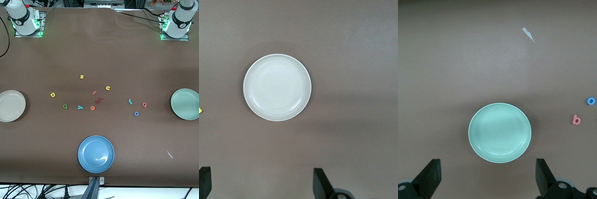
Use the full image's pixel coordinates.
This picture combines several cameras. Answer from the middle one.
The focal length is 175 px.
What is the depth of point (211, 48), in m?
0.50
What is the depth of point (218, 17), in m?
0.47
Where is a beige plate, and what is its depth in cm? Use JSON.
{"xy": [277, 87], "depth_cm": 52.4}
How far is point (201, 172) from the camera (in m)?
0.14
